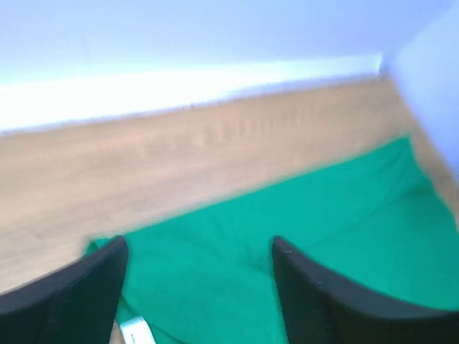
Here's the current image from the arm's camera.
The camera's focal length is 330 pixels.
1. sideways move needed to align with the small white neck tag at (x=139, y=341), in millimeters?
left: 73 millimeters
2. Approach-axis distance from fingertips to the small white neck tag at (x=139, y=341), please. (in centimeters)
2.4 centimeters
